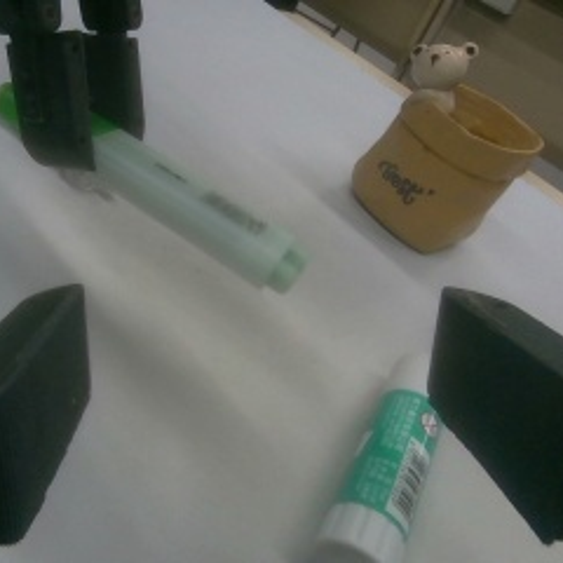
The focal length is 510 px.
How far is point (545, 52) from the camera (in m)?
1.45
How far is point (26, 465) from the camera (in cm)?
7.1
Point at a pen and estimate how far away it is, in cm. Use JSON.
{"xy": [249, 245], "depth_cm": 16.2}
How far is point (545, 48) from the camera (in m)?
1.45
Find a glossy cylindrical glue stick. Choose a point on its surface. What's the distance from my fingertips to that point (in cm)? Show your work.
Where the fingertips would meet: at (253, 311), depth ≈ 11.2 cm
Glossy cylindrical glue stick: at (364, 533), depth ≈ 15.3 cm
Forward = object depth - fingertip depth = 15.3 - 11.2 = 4.1 cm
Right of the fingertips ≈ 3.7 cm
Down from the fingertips ≈ 6.9 cm
Total distance = sqrt(forward^2 + right^2 + down^2) = sqrt(4.1^2 + 3.7^2 + 6.9^2) = 8.8 cm
